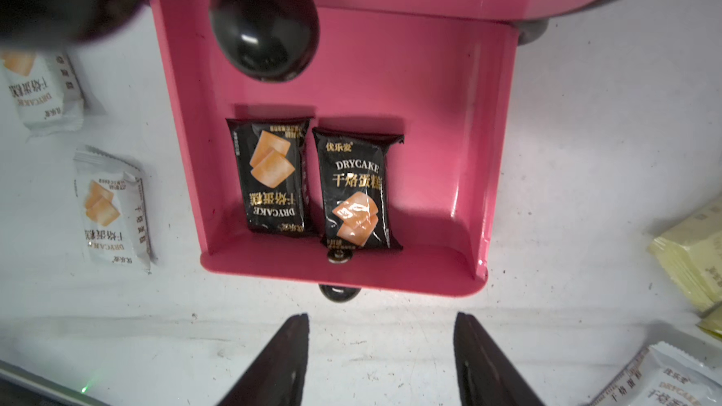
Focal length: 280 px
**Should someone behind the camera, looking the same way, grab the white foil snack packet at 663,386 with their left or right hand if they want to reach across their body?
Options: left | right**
left

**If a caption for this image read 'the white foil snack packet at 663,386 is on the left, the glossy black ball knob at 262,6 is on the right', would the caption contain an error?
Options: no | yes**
yes

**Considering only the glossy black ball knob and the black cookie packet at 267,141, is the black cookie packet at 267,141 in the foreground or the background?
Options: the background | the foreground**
the background

